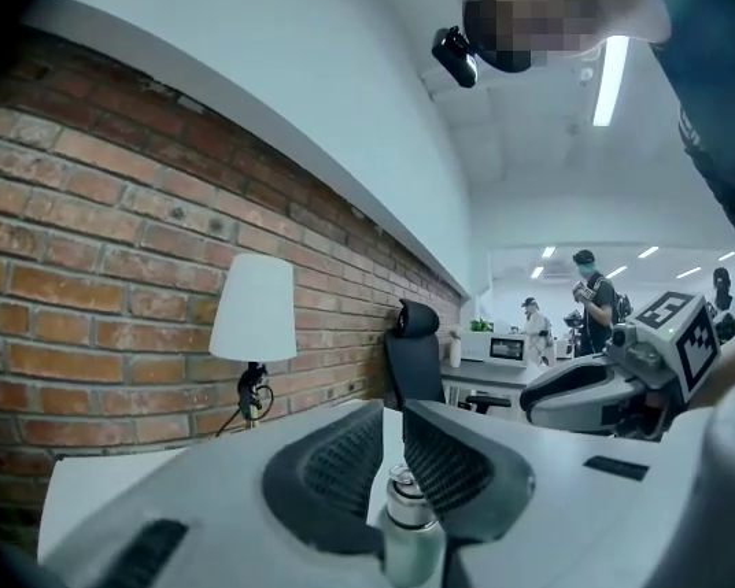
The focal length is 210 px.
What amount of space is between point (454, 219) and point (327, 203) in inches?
54.34

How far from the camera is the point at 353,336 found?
0.76m

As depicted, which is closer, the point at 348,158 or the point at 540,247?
the point at 348,158

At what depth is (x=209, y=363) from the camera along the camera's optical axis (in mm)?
372

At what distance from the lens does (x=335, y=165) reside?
0.50m

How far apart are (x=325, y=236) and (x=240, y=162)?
0.32 meters

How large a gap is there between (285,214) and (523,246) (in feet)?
9.02

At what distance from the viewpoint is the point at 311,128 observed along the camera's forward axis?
1.365 ft

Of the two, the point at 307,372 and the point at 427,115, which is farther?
the point at 427,115

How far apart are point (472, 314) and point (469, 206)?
1489 millimetres

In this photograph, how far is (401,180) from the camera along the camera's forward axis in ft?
2.59

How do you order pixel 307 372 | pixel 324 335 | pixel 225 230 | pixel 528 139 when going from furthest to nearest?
1. pixel 528 139
2. pixel 324 335
3. pixel 307 372
4. pixel 225 230

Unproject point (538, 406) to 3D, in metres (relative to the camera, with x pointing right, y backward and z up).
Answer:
(0.147, -0.131, -0.100)

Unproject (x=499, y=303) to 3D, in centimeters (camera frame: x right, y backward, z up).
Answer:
(303.1, -417.5, -21.1)

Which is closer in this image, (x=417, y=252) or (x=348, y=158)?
(x=348, y=158)

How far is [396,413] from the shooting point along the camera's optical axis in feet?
1.96

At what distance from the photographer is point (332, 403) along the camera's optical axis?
2.151ft

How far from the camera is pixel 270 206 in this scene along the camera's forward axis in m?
0.50

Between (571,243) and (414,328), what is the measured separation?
100.19 inches

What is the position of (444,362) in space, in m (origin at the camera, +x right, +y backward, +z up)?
(0.585, -1.460, -0.529)

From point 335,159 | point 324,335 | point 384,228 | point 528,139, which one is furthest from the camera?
point 528,139

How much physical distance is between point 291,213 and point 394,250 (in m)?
0.59

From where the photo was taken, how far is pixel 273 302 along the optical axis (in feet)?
1.12
